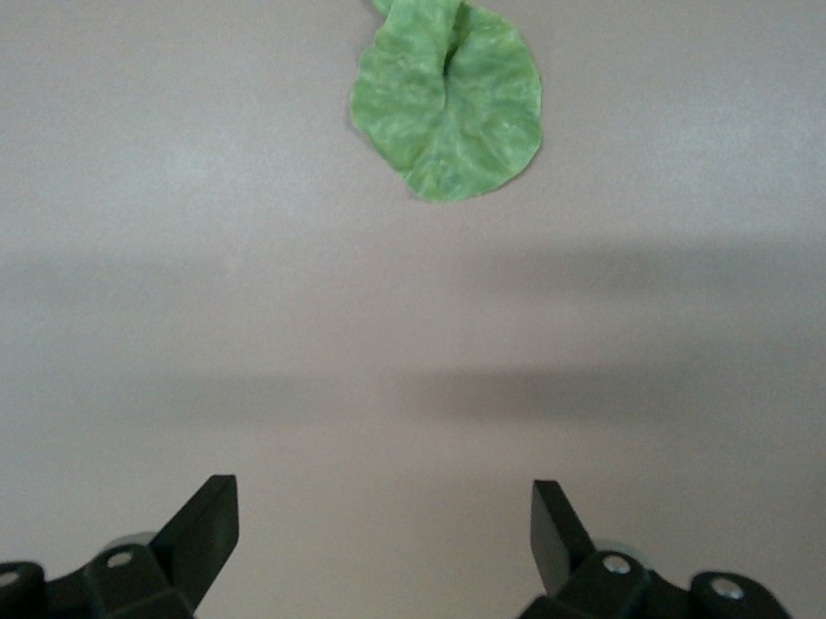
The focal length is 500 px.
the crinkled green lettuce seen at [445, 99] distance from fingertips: 22.7 cm
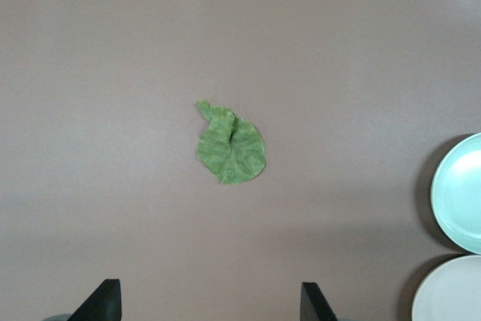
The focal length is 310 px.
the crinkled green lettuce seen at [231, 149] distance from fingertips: 35.7 cm
